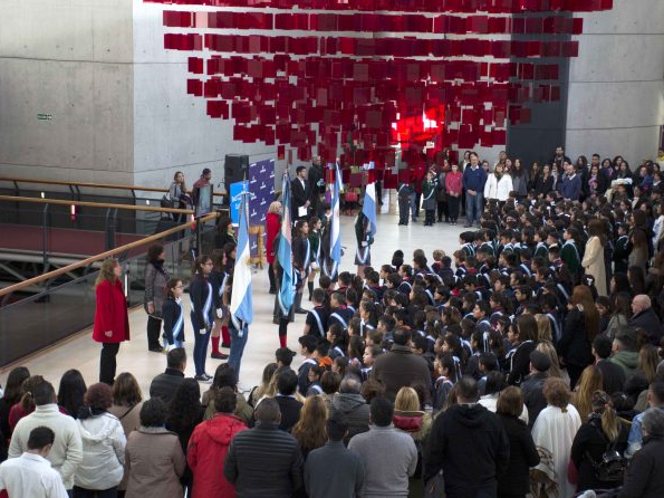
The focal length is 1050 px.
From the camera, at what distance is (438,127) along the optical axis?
6.00 meters

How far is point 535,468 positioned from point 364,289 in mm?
4161

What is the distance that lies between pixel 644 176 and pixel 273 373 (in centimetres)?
1565

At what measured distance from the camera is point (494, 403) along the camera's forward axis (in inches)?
274

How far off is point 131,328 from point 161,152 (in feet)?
24.1

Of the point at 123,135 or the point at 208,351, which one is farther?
the point at 123,135

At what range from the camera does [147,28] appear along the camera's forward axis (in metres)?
19.4

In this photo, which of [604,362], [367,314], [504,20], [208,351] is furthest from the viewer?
[208,351]

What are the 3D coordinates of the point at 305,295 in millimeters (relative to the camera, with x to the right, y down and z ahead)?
(-400, 692, 15667)

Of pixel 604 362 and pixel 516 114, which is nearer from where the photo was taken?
pixel 516 114

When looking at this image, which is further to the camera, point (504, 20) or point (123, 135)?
point (123, 135)

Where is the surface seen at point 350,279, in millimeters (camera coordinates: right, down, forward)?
(211, 341, 11647)

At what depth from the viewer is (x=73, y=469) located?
20.9 feet

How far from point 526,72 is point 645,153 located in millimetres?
20759

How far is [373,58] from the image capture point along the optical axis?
5854 mm

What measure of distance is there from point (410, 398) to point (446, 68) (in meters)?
2.20

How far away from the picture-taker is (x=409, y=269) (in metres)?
12.1

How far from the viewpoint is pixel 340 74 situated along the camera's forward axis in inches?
225

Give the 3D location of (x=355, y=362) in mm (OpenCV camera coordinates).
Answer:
(176, 849, 7858)

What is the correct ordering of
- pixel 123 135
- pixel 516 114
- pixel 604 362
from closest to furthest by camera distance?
pixel 516 114, pixel 604 362, pixel 123 135

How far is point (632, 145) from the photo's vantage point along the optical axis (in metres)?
25.2

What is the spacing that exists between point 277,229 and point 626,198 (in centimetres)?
647

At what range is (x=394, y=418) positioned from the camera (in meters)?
6.65
